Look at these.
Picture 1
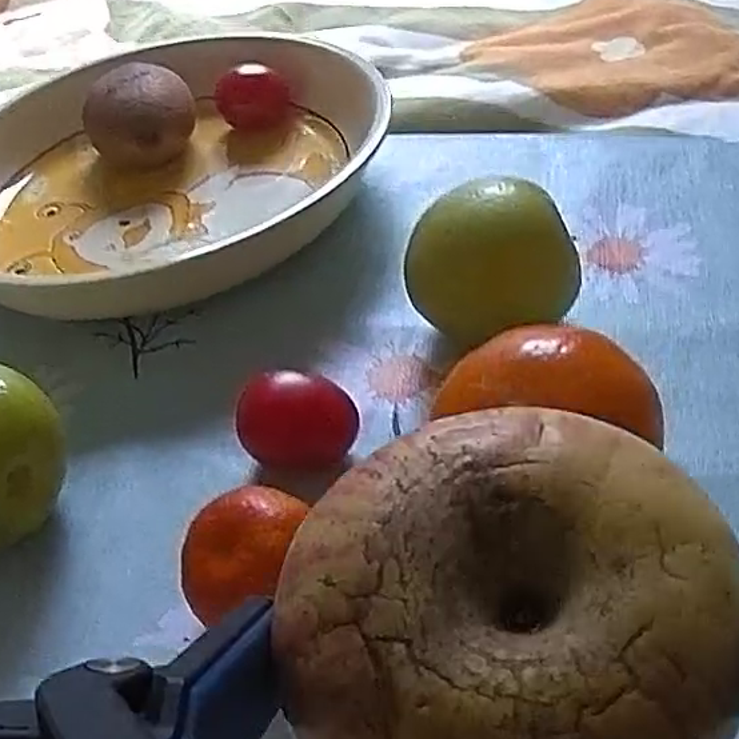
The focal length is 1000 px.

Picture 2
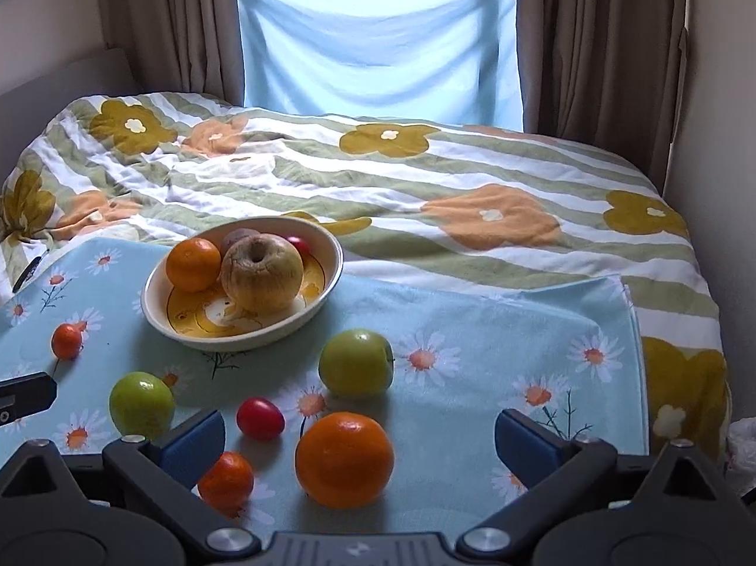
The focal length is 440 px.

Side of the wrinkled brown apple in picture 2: left.
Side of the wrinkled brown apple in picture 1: right.
